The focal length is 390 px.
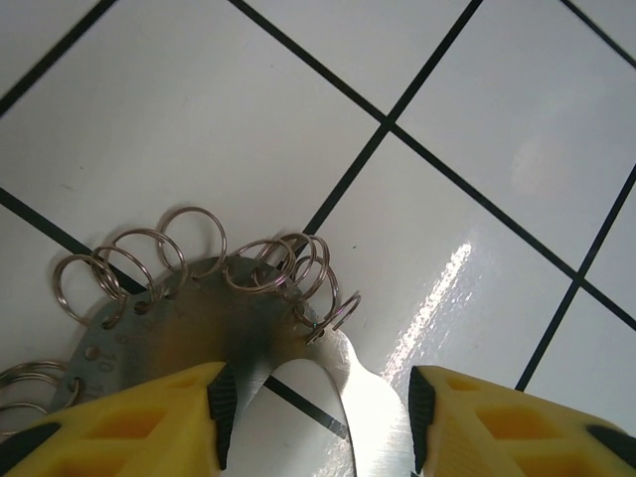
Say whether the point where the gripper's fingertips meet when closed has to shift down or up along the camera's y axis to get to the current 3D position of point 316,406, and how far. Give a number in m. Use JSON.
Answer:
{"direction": "down", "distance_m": 0.022}

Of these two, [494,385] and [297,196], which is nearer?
[494,385]

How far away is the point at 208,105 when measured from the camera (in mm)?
134

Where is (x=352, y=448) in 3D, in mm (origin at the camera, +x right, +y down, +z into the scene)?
(12, 71, 133)

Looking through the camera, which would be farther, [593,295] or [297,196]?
[593,295]

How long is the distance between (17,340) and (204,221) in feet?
0.21

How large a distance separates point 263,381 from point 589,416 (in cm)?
9.0

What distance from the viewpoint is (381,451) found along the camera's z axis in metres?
0.14

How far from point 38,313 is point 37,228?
2.6 centimetres

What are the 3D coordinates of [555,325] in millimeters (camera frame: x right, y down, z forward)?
(94, 34, 154)

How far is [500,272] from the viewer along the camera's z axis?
15.1cm

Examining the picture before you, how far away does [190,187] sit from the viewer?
130mm

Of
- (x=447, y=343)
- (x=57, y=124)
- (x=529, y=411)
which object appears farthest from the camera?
(x=447, y=343)

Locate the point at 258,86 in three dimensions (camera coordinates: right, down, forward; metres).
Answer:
(-0.020, -0.054, 0.138)

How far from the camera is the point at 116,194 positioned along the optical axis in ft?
0.41

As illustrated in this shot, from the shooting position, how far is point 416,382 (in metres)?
0.09

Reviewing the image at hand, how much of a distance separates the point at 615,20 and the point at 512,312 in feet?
0.46

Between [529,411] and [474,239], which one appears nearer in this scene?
[529,411]

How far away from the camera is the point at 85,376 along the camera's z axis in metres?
0.12

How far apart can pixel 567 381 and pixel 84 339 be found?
0.571ft

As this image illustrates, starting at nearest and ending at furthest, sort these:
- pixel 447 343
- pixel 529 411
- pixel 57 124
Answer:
pixel 529 411 < pixel 57 124 < pixel 447 343

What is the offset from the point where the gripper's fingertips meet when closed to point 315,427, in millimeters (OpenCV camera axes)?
(-2, 29, 38)

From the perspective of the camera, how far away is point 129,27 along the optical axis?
0.429 feet

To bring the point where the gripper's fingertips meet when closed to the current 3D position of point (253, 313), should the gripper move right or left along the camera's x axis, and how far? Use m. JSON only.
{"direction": "left", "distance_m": 0.022}

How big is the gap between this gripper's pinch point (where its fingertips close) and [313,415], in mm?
45

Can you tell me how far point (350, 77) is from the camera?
0.15 meters

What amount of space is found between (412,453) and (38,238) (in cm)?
14.2
